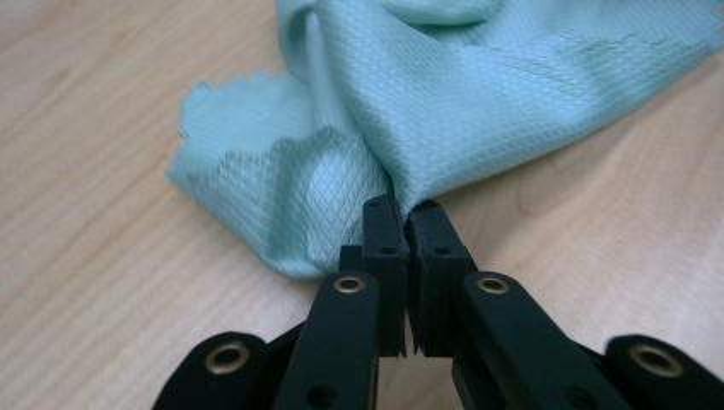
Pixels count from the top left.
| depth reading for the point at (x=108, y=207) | 14.5 cm |
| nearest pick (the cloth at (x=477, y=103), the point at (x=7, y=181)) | the cloth at (x=477, y=103) |
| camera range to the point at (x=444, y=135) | 9.9 cm |
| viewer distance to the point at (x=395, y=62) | 11.2 cm |
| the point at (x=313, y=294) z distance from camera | 10.3 cm |
